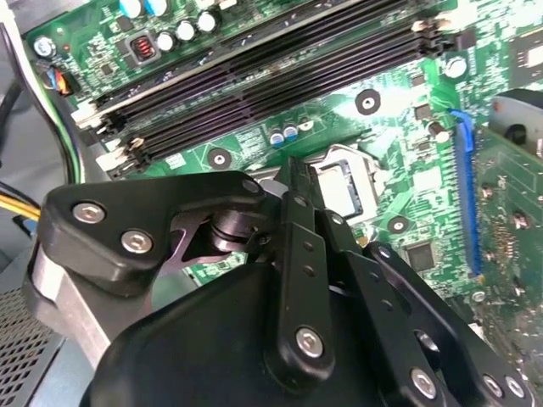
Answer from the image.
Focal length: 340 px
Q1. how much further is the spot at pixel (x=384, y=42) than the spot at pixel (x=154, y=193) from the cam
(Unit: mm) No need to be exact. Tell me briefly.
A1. 46 mm more distance.

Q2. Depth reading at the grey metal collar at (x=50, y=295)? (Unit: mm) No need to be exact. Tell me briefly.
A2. 74 mm.

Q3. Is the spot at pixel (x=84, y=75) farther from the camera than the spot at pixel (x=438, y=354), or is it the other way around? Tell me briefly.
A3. The spot at pixel (x=84, y=75), I'd say.

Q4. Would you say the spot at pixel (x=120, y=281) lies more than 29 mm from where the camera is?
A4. Yep.

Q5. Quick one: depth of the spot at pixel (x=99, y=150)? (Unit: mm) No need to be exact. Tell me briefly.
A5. Maybe 173 mm.

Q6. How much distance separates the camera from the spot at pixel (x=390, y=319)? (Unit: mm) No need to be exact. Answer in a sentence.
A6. It's about 80 mm away.

